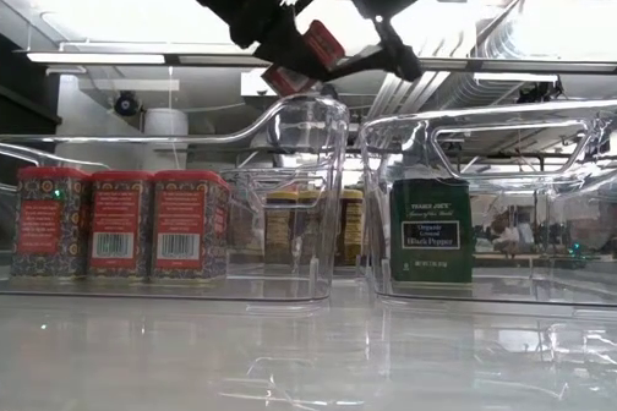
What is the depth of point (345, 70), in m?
0.43
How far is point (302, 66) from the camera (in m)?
0.40
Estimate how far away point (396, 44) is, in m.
0.43
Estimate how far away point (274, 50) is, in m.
0.39
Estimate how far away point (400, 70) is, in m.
0.42
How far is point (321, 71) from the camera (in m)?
0.41
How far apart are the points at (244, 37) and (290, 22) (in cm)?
5.9
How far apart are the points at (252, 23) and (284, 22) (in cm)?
4.8
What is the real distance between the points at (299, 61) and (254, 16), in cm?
7.6
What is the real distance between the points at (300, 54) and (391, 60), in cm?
10.3
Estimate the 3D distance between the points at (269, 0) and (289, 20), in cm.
4.7
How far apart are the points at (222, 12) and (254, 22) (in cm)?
8.5
